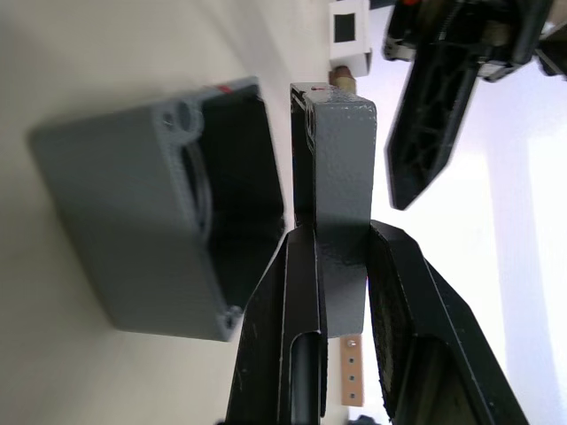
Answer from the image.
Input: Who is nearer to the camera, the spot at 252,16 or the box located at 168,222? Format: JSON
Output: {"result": "box located at 168,222"}
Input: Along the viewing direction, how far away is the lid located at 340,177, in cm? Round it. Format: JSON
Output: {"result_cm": 9}
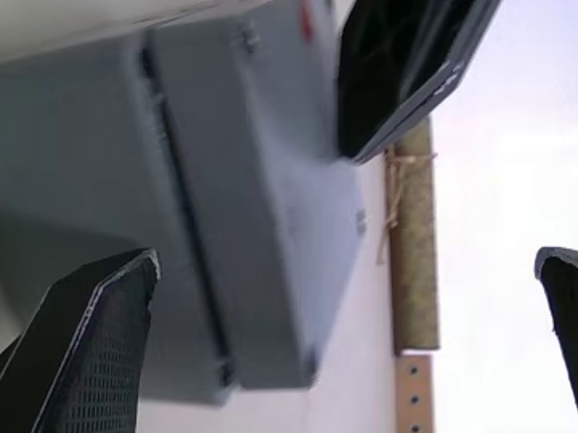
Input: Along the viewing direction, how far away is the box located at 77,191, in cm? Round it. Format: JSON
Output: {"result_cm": 11}
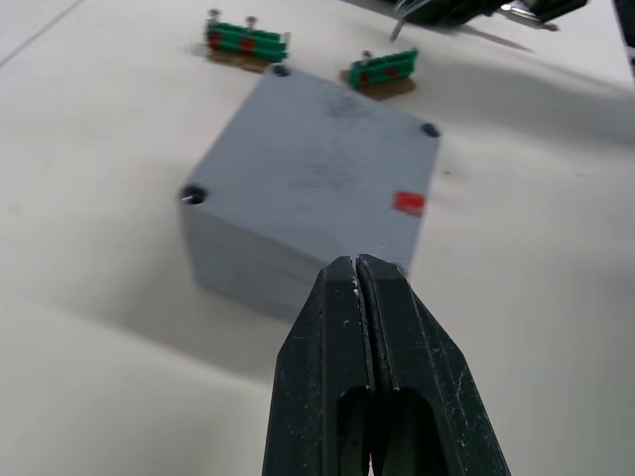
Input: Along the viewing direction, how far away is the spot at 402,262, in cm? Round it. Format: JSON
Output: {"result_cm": 12}
